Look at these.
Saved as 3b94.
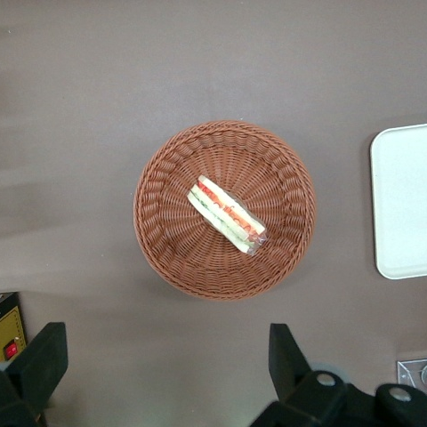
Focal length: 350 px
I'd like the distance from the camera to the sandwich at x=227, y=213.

About 51.2 centimetres.

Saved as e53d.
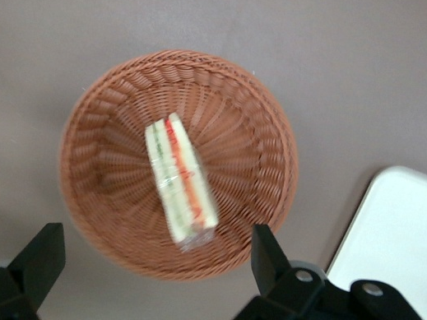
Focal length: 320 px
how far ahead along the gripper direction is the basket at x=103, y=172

About 26.5 centimetres.

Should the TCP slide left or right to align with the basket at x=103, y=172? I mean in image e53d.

Left.

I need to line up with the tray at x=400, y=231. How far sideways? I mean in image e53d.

32.4 centimetres right.

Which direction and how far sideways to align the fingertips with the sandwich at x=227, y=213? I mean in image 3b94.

6.0 centimetres right.

